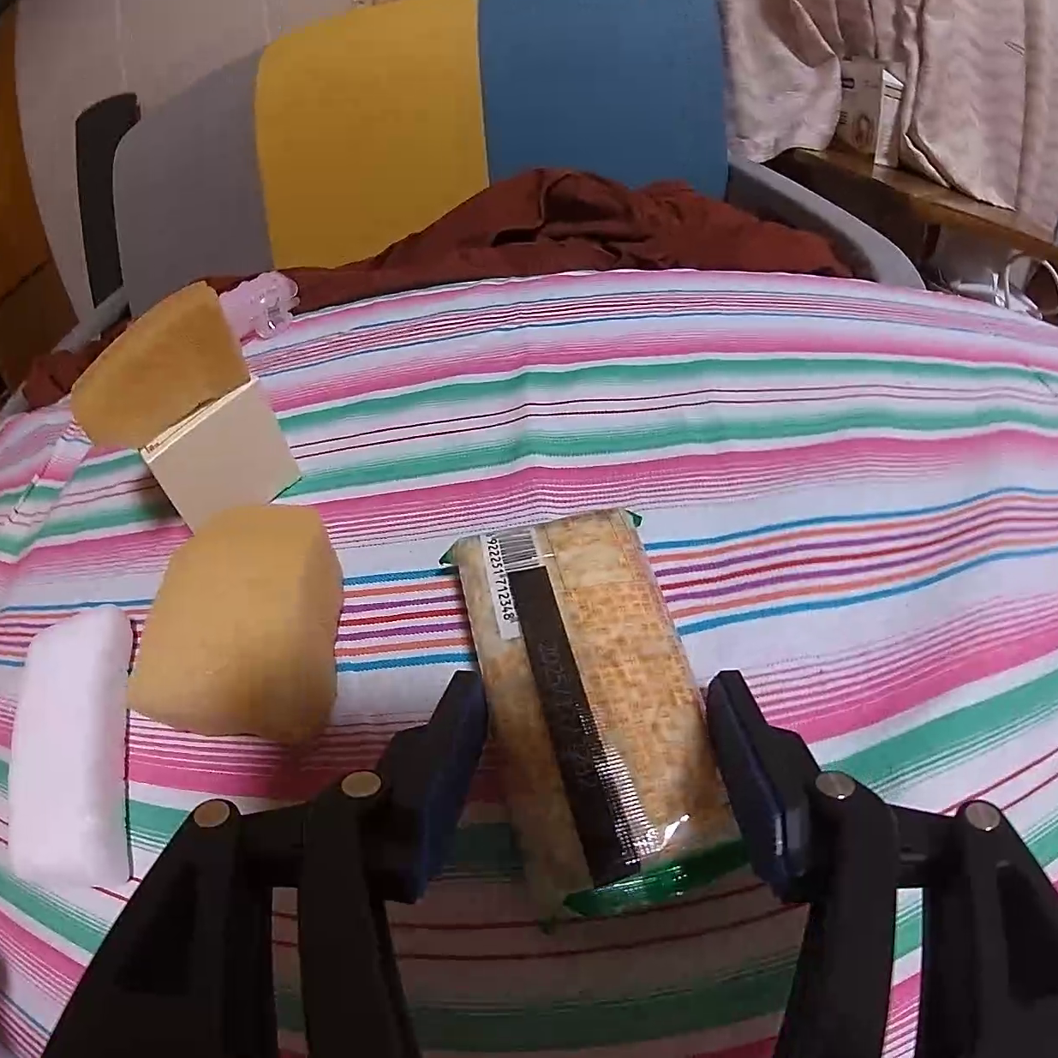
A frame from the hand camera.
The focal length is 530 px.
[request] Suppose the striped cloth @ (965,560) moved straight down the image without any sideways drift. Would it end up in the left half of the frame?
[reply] No
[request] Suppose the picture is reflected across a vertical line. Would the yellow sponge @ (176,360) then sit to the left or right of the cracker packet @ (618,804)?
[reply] Right
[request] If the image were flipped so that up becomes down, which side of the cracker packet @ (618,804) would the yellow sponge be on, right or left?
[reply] Left
